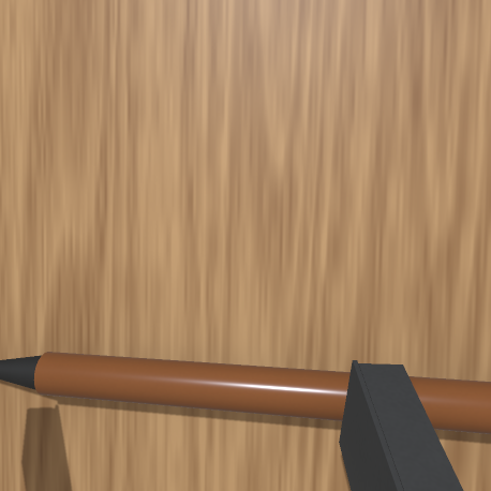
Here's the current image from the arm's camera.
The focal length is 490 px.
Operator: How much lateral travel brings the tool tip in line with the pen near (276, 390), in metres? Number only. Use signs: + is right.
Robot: 0.025
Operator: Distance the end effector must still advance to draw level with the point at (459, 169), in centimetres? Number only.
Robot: 3.0
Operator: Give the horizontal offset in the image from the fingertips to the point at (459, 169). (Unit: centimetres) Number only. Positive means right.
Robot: 6.4
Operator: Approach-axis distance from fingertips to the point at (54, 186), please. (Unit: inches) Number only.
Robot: 1.8
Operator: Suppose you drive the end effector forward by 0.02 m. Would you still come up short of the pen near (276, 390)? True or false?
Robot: false
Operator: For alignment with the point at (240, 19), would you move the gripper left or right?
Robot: right
